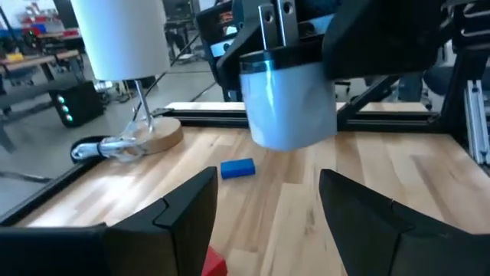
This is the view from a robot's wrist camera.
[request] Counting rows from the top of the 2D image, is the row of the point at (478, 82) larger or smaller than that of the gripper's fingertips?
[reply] Smaller
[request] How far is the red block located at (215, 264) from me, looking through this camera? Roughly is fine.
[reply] About 27 centimeters
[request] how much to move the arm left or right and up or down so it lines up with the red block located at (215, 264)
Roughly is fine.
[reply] 5 centimeters to the left; 17 centimeters down
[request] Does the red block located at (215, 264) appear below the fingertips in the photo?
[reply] Yes
